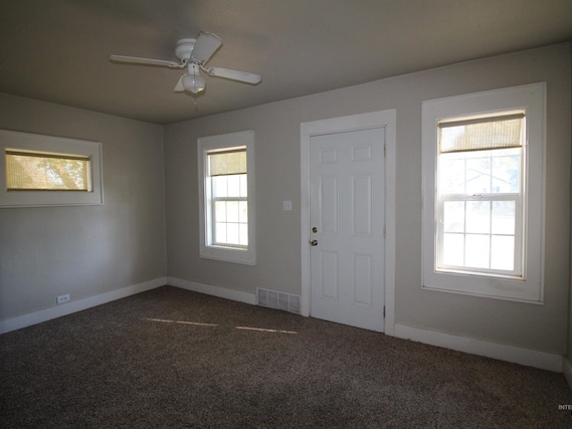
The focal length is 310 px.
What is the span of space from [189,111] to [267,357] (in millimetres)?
3177

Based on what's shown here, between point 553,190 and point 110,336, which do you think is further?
point 110,336

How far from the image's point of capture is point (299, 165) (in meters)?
3.67

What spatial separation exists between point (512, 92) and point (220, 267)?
3783 mm

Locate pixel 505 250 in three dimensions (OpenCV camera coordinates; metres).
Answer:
(1.89, 0.31, 2.70)

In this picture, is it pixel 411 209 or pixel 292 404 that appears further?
pixel 411 209

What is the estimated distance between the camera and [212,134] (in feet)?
14.4

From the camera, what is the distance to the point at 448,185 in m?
2.90

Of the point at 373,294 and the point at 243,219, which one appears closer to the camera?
the point at 373,294

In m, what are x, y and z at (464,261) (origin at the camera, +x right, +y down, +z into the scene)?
(1.64, 0.43, 2.87)

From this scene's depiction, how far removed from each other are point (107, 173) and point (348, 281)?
3.48 m

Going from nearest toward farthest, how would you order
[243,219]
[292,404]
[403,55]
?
[292,404]
[403,55]
[243,219]

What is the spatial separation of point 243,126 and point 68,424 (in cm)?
337

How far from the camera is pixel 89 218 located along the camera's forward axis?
13.5ft

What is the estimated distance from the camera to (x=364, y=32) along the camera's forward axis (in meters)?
2.22

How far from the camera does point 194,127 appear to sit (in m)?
4.60

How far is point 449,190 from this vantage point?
2893mm

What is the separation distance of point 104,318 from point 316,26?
12.3 feet

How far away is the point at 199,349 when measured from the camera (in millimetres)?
2920

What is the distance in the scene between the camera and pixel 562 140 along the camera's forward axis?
2412 mm

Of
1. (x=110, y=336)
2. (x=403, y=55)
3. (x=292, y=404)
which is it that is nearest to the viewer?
(x=292, y=404)

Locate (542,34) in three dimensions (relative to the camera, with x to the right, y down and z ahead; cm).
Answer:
(185, -130, 226)

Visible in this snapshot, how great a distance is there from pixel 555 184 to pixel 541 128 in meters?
0.46
